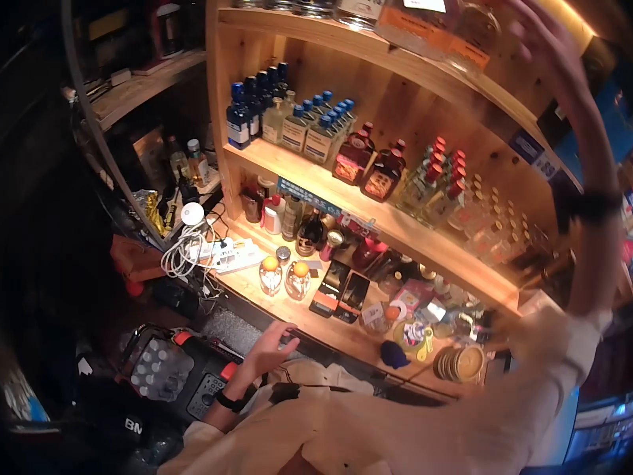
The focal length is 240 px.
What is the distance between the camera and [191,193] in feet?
2.539

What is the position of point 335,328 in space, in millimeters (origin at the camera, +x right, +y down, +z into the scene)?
(65, 315, 799)

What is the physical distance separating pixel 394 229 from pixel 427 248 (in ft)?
0.321

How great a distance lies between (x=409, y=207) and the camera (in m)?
0.573

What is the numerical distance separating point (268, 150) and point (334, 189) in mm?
210

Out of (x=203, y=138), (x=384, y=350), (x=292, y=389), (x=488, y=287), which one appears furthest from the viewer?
(x=203, y=138)

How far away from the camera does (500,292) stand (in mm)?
522

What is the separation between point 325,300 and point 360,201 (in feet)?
1.217

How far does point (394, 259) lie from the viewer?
75.8cm

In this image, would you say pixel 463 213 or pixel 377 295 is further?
pixel 377 295

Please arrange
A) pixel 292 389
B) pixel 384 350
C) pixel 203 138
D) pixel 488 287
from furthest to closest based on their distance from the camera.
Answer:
pixel 203 138
pixel 384 350
pixel 488 287
pixel 292 389

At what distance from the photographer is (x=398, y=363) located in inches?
28.92

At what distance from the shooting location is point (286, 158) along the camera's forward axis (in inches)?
23.69

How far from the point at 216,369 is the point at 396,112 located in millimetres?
1006

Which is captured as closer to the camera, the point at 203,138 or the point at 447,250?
the point at 447,250

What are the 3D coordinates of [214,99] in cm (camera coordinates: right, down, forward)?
(-24.0, -32.1, 46.4)

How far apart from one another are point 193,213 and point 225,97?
434mm

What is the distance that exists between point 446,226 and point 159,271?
48.31 inches

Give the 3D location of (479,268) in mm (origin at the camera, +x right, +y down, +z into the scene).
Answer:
(437, 84, 540)

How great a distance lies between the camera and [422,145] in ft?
1.932

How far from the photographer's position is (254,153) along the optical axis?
59.7 cm

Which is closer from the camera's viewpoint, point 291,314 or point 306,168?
point 306,168

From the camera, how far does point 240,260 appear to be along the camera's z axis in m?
0.800
